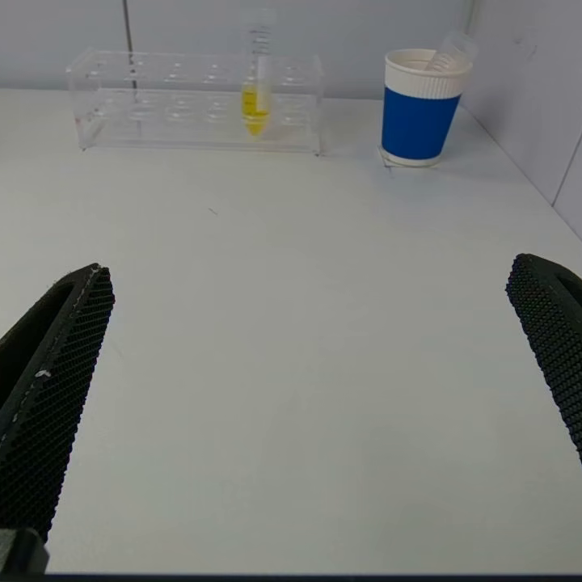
Q: Give me the longest visible dimension of the blue paper cup. Answer in inches.
A: 4.4 in.
Q: width of the blue paper cup, in inches?
A: 2.5 in.
Q: Find the distance between the blue paper cup and the camera. Answer in inches.
A: 17.9 in.
